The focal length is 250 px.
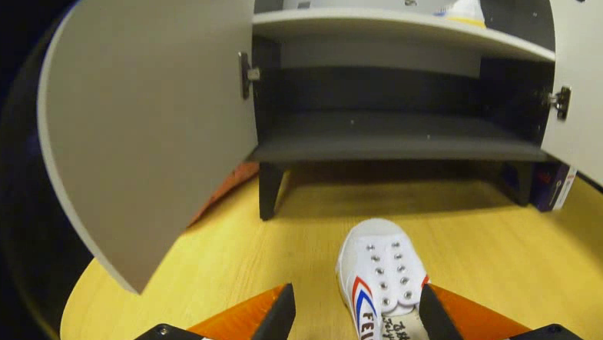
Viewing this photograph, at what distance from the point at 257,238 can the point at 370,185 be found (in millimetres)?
239

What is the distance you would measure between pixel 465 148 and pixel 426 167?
0.741 ft

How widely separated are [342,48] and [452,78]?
28.6 centimetres

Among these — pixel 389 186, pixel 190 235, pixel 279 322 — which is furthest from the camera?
pixel 389 186

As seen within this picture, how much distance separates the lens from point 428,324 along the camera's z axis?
10.6 centimetres

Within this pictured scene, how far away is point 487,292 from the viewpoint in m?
0.191

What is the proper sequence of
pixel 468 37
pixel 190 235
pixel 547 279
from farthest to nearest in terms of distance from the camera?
pixel 190 235 → pixel 468 37 → pixel 547 279

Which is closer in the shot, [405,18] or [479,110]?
[405,18]

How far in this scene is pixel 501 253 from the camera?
0.239 m

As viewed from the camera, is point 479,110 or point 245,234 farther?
point 479,110

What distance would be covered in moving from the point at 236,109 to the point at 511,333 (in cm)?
31.6

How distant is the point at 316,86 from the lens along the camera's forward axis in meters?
0.549

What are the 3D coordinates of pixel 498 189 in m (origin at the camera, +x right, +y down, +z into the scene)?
(0.397, 0.039, 0.383)

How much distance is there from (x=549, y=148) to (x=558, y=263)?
21.9 centimetres

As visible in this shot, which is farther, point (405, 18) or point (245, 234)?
point (245, 234)

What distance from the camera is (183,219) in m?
0.175

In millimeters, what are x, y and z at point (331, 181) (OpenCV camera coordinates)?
(59, 27, 486)

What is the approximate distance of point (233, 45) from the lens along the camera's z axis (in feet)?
0.766

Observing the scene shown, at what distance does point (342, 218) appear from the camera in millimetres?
377

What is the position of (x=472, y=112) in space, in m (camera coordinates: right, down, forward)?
(0.443, -0.189, 0.527)

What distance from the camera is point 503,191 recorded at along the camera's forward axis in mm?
375

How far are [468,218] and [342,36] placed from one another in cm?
44.4

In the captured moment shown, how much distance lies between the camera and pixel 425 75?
19.75 inches
